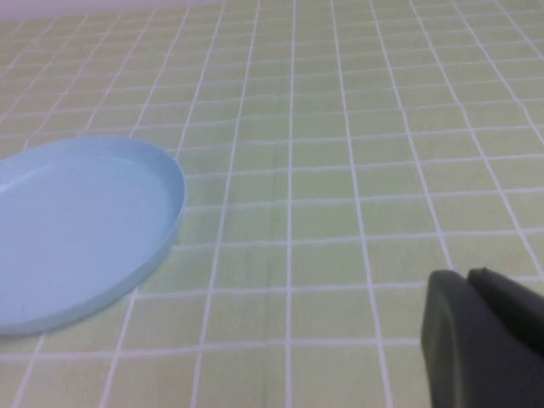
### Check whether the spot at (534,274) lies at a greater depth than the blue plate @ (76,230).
Nope

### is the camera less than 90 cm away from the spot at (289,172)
Yep

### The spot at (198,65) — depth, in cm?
62.6 cm

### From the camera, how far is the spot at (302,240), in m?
0.369 m

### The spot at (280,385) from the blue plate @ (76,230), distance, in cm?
21.2 cm

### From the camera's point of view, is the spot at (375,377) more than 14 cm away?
Yep

